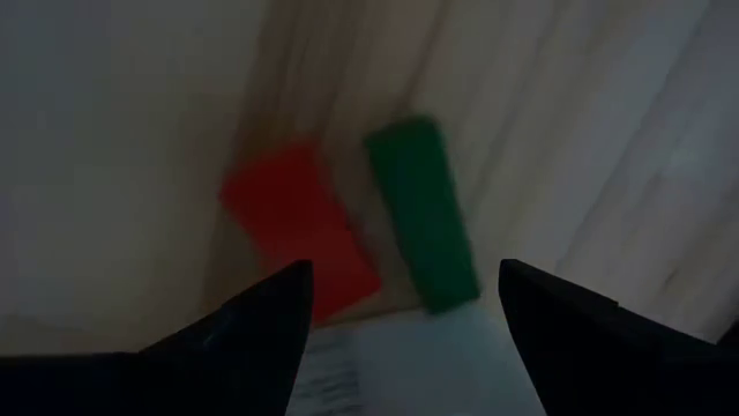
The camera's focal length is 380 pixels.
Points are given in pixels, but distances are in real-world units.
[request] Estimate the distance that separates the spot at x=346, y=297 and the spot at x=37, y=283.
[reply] Close to 108 millimeters.
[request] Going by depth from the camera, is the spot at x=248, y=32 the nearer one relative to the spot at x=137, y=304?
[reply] Yes.
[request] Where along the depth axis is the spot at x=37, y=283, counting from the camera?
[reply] Somewhere near 129 millimeters.
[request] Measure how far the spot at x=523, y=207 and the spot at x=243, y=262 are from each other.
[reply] I'd say 111 millimeters.
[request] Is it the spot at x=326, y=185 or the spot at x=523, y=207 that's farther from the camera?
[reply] The spot at x=523, y=207, it's more distant.
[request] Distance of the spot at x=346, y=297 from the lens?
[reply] It's roughly 137 millimeters from the lens.
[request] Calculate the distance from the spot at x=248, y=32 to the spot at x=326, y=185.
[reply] About 50 millimeters, straight-line.
